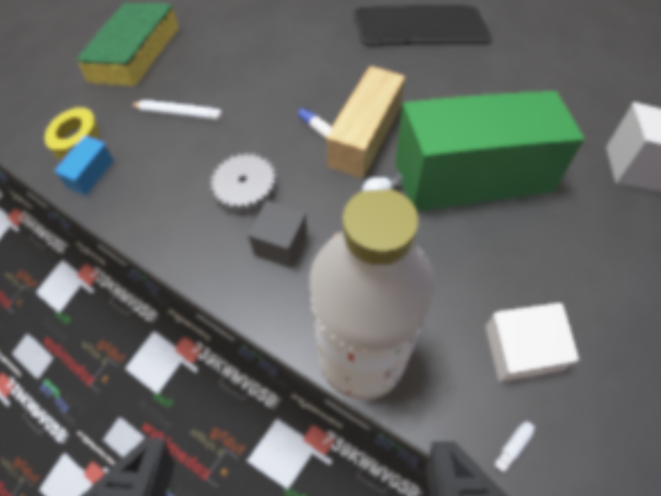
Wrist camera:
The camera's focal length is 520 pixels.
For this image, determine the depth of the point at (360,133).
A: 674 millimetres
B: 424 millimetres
B
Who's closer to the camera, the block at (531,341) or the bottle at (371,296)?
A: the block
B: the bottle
B
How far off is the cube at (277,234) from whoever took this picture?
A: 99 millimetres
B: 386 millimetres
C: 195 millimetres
B
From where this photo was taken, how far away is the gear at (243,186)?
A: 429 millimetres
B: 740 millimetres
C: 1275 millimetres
A
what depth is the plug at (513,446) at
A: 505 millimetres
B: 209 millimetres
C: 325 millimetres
C
